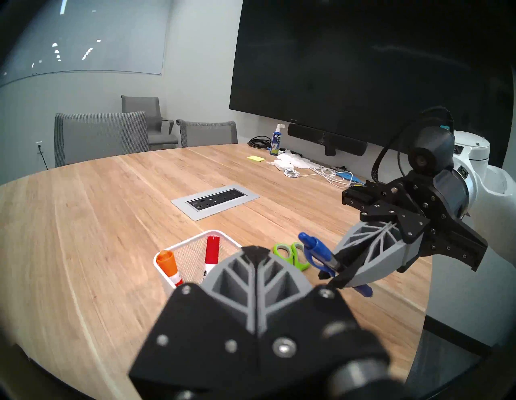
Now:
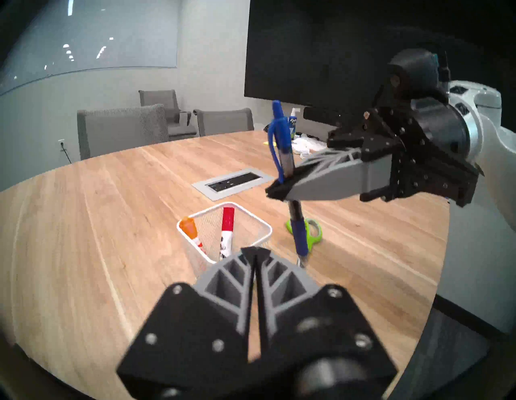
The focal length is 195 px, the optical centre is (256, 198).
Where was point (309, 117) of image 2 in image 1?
[293, 134]
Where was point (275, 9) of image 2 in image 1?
[265, 24]
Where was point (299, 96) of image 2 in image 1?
[284, 112]
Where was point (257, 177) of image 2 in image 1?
[241, 194]
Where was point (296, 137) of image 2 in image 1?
[280, 153]
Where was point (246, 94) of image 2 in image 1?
[231, 107]
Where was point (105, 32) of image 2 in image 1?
[93, 34]
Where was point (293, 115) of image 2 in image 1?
[277, 130]
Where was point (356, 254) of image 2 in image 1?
hidden
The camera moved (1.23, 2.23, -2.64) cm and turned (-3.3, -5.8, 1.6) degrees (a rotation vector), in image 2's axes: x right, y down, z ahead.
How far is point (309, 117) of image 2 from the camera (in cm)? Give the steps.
Same point in image 1: (293, 134)
Lens distortion: small
Corrected for the turn = (293, 134) rotated by (3.3, 5.8, -1.6) degrees = (313, 118)
Parallax in x = 313 - 309 = 4 px, too small to triangulate
Depth by eye: about 114.2 cm
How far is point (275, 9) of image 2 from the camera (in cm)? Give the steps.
Same point in image 1: (265, 24)
Lens distortion: too large to triangulate
Depth by eye: about 103.7 cm
